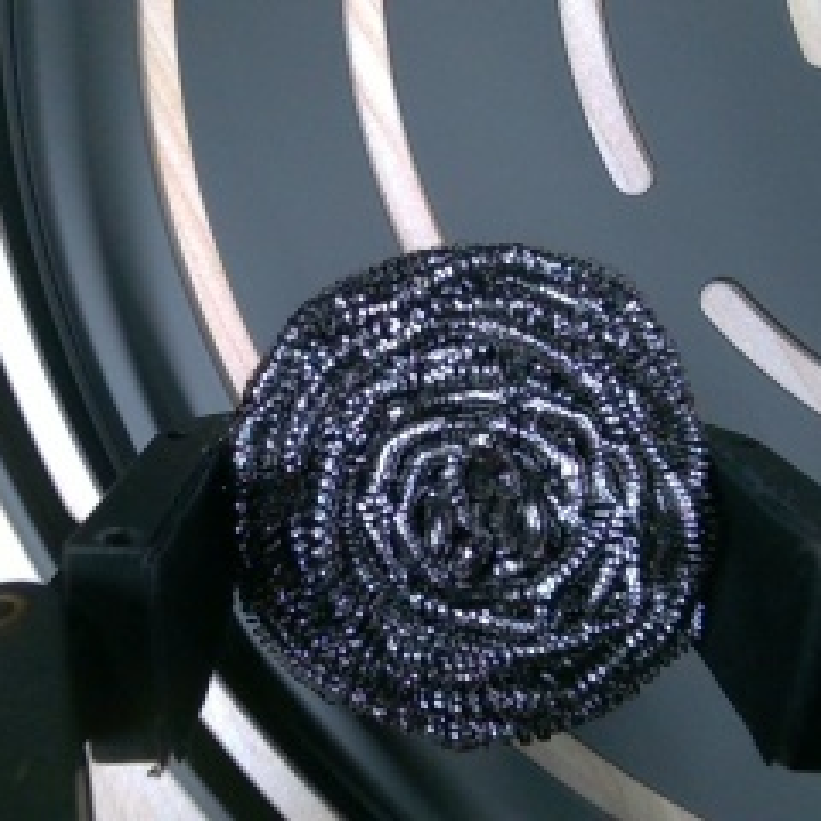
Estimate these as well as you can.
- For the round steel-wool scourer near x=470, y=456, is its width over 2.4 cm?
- yes
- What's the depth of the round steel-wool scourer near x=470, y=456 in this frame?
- 6.7 cm
